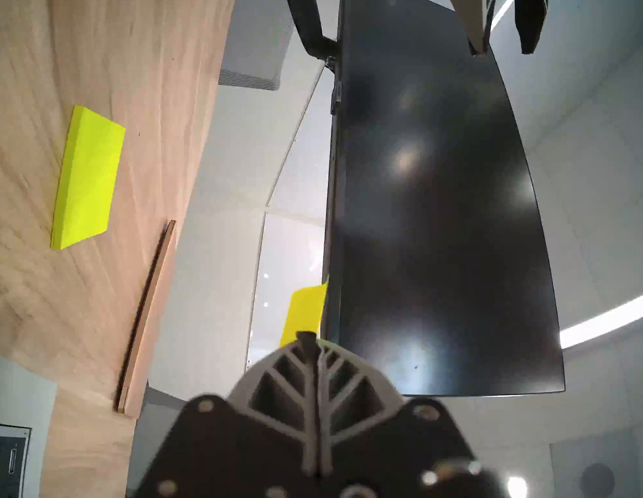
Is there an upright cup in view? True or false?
false

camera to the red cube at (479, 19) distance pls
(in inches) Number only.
no red cube visible

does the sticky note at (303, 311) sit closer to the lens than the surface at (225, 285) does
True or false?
true

